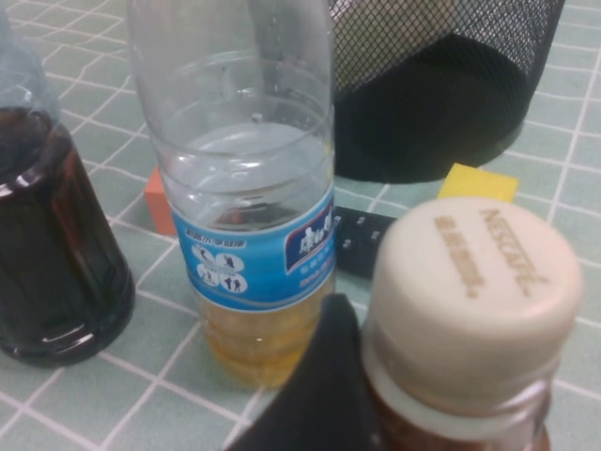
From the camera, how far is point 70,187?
250mm

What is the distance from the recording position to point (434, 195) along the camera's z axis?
0.380 meters

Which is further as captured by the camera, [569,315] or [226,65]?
[226,65]

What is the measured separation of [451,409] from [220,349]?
7.77 inches

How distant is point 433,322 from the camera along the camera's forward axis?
0.255 ft

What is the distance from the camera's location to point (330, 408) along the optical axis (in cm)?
7.4

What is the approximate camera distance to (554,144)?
1.344ft

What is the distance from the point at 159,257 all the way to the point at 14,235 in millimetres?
125

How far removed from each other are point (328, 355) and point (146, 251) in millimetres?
291

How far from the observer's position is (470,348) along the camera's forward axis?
7.7 cm

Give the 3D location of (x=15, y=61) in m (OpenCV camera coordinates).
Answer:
(-0.111, -0.069, 0.225)

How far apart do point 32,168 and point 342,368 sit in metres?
0.190

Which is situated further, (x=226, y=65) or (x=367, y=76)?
(x=367, y=76)

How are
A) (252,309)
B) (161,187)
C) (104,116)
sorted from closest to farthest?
(252,309) < (161,187) < (104,116)

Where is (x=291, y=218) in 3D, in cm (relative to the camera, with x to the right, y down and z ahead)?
(-0.3, -0.7, 20.6)

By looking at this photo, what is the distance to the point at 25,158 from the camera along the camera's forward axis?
229 millimetres

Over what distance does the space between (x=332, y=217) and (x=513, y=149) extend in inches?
9.08

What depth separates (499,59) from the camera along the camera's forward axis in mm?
351

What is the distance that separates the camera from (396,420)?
0.090m

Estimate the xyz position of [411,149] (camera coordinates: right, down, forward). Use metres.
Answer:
(0.074, -0.058, 0.375)

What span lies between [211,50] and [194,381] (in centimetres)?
17.9

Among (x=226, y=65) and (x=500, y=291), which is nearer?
(x=500, y=291)

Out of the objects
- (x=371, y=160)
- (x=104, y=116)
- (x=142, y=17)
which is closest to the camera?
(x=142, y=17)
